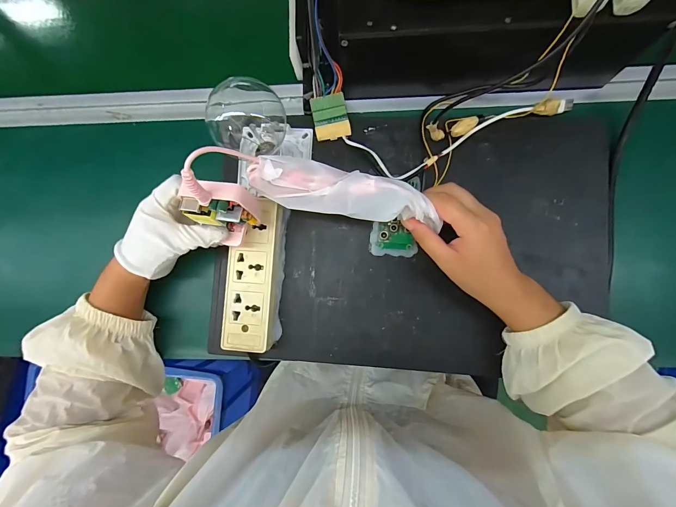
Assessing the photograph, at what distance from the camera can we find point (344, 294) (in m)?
0.364

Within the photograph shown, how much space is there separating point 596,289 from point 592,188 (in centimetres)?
11.1

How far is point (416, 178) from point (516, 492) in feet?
1.024

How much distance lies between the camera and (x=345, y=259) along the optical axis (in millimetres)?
366

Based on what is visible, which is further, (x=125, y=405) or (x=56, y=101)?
(x=56, y=101)

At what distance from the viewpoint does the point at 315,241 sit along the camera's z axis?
0.370 metres

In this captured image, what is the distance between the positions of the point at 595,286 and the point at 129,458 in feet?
1.629

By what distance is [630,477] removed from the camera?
0.230 meters

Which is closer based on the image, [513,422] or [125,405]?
[513,422]

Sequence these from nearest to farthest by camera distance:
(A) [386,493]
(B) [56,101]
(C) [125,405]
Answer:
(A) [386,493] < (C) [125,405] < (B) [56,101]

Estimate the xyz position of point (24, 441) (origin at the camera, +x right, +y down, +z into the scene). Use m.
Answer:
(-0.307, 0.185, 0.305)

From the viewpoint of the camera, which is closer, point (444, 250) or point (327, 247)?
point (444, 250)

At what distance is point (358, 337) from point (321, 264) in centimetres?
9.6

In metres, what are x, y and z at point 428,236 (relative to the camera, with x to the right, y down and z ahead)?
(0.088, -0.017, 0.304)

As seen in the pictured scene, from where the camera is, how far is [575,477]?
0.246 m

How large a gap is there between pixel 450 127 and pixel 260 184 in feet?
0.746

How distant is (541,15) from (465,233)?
19.6 cm

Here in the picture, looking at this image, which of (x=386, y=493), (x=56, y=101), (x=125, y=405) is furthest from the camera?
(x=56, y=101)

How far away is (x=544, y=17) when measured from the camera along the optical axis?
26.8 centimetres

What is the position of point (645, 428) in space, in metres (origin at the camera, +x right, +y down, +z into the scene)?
(0.261, 0.149, 0.264)

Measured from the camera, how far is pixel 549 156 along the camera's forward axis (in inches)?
14.05

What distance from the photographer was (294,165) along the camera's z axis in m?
0.282

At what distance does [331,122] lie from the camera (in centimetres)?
36.9
